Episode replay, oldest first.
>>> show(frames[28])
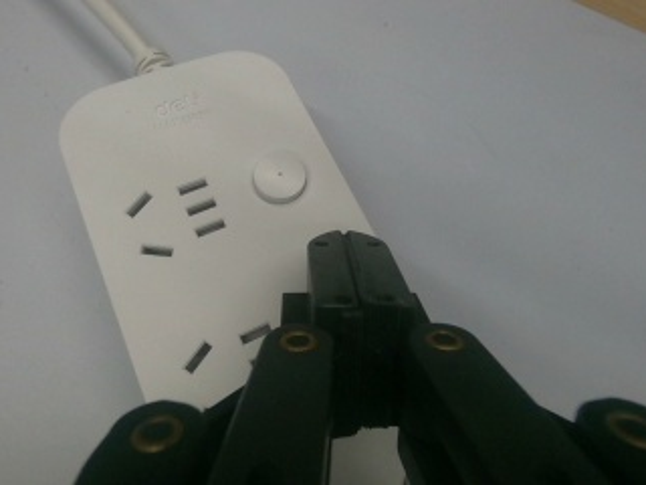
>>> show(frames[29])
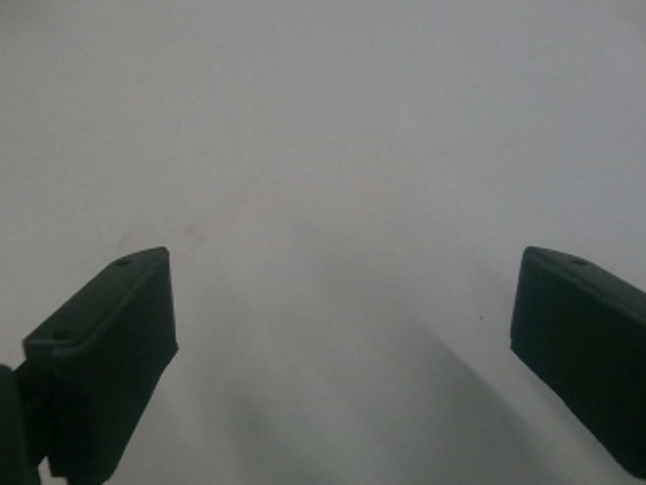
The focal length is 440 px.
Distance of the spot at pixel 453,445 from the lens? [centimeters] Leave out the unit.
10.5

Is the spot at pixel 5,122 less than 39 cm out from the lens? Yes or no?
Yes

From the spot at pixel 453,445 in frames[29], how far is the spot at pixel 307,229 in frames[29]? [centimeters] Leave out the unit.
7.5

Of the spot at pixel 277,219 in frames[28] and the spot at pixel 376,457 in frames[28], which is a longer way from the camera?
spot at pixel 277,219 in frames[28]

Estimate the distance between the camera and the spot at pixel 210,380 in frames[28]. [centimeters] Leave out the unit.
9.4

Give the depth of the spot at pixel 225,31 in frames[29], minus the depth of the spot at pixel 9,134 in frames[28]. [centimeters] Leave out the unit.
8.3

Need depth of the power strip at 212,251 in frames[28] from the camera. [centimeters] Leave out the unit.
10.5

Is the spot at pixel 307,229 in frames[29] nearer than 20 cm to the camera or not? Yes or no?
Yes

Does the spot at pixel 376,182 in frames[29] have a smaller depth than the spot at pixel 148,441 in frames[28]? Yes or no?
No

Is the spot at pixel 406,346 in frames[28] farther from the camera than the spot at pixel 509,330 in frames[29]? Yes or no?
No

